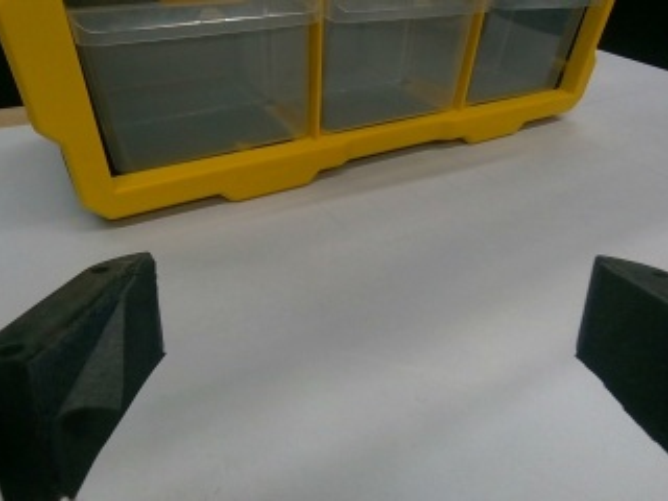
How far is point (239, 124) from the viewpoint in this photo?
25.6cm

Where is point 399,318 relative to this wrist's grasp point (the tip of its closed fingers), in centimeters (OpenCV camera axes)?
(2.1, 2.2, 8.7)

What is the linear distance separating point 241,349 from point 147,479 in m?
0.057

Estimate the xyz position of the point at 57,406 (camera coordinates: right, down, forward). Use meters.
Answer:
(-0.038, 0.021, 0.061)

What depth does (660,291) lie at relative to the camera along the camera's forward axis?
78mm

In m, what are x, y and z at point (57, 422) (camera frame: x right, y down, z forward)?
(-0.038, 0.024, 0.061)

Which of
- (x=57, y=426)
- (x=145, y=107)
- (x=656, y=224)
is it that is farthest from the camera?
(x=656, y=224)

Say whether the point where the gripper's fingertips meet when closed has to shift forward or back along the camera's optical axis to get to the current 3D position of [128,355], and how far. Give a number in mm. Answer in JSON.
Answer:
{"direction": "back", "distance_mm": 34}

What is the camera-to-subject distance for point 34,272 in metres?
0.210

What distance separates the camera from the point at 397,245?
0.244m

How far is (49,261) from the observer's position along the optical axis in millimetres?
217

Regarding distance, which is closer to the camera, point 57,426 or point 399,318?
point 57,426

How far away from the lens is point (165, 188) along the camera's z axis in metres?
0.241

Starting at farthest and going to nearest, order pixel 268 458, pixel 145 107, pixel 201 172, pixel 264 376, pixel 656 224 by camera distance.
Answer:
1. pixel 656 224
2. pixel 201 172
3. pixel 145 107
4. pixel 264 376
5. pixel 268 458

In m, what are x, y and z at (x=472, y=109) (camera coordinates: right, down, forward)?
(0.105, -0.107, 0.344)

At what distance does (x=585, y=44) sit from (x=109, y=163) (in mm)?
366

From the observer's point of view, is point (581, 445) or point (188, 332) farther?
point (188, 332)

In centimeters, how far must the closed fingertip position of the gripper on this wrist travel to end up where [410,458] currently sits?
7.3

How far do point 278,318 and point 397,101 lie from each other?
0.184m

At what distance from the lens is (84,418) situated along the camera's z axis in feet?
0.219

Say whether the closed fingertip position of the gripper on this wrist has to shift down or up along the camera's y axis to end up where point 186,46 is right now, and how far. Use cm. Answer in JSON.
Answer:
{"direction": "up", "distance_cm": 10.5}

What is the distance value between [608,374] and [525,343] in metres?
0.109

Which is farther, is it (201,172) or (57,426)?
(201,172)

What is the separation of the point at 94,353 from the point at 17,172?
0.920 ft

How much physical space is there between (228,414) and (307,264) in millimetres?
88

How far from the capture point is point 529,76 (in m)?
0.366

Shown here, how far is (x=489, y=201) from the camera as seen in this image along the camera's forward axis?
287 mm
